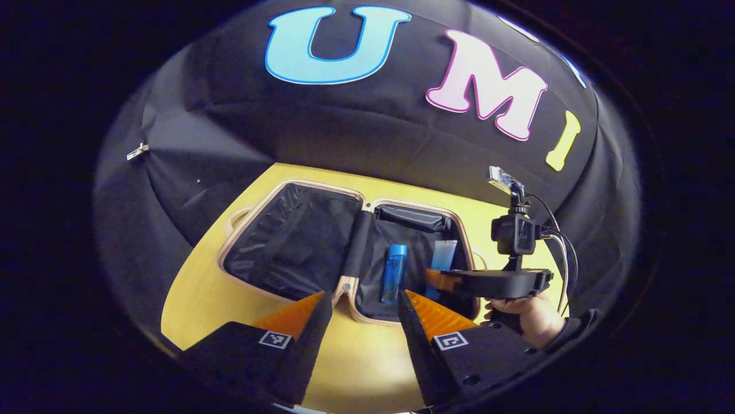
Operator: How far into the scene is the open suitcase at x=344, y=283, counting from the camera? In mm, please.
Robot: Around 277 millimeters.
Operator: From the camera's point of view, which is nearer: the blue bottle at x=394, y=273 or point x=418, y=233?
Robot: The blue bottle at x=394, y=273.
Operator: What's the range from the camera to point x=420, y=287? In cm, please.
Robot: Around 34.6 centimeters.
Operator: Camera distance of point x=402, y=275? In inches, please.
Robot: Around 13.8 inches.
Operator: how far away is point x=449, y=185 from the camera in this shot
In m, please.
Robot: Around 0.549 meters.
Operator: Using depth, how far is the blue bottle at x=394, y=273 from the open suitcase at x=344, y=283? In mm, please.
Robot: Around 116 millimeters.
